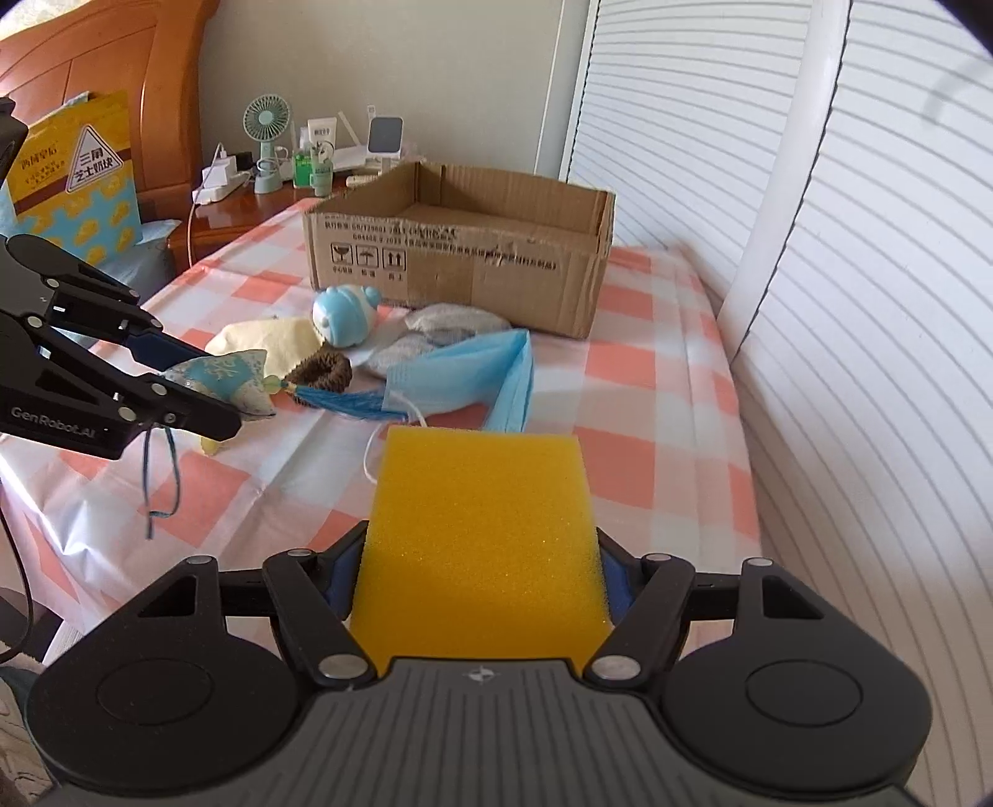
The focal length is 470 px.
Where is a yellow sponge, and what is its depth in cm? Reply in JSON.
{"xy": [481, 556], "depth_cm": 12.0}
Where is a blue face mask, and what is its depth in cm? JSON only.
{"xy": [491, 368], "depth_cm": 25.6}
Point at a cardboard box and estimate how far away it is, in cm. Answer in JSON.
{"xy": [512, 244], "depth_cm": 31.5}
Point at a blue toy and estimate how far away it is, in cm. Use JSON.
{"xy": [342, 309], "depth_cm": 30.3}
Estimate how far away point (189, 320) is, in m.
0.34
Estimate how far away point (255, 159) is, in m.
0.87
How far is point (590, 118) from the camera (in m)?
0.81
